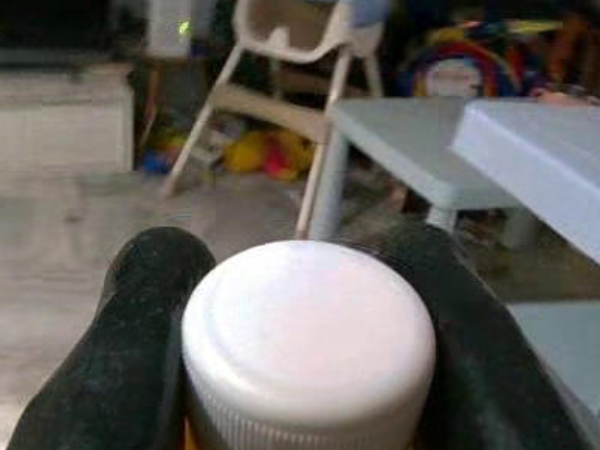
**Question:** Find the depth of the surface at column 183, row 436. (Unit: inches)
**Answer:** about 2.5 in

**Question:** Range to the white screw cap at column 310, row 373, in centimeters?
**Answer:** about 6.2 cm

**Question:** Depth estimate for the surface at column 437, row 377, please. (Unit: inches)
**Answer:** about 2.7 in

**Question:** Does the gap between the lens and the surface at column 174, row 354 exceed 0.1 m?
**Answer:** no

